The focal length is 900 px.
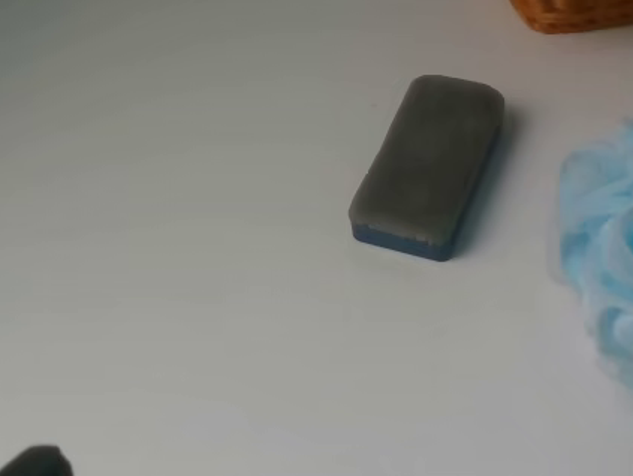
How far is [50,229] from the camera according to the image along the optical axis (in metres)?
0.517

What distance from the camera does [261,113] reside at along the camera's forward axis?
56.3 centimetres

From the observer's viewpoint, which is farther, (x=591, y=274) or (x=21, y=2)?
(x=21, y=2)

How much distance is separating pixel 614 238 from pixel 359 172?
0.638 feet

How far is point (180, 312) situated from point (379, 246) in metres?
0.111

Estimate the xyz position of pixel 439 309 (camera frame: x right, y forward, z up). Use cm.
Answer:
(6.2, 45.5, -3.6)

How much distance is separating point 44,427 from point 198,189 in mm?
161

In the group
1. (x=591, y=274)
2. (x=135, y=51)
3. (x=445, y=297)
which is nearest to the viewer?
(x=591, y=274)

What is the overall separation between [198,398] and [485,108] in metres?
0.222

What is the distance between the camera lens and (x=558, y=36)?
1.869ft

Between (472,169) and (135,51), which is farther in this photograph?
(135,51)

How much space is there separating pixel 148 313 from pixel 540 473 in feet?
0.692

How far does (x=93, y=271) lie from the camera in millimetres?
495

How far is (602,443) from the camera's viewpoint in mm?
399

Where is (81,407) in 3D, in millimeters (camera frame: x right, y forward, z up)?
(-114, 441, -82)

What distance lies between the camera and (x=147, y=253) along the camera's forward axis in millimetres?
499

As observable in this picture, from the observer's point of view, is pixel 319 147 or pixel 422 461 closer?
pixel 422 461

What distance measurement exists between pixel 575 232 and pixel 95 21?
392 millimetres

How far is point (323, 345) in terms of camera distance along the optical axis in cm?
45.1

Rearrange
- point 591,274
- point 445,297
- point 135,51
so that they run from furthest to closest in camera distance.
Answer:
1. point 135,51
2. point 445,297
3. point 591,274

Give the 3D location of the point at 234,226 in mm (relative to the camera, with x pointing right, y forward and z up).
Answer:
(-46, 507, 6)

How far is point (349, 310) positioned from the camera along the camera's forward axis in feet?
1.516

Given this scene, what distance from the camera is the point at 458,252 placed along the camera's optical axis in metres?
0.476
